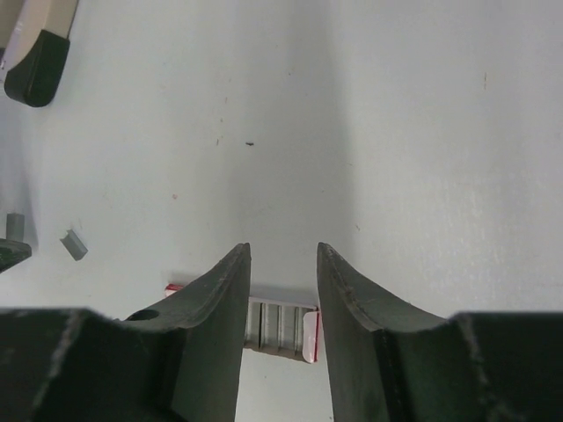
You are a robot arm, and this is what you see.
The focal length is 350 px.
viewer distance to the point at (456,83)	20.1 cm
camera-to-point at (142,89) distance	27.4 cm
closest between the point at (281,273) and the point at (342,348)	the point at (342,348)
distance from camera to the point at (65,183)	31.2 cm
the point at (71,57) distance to camera	29.5 cm
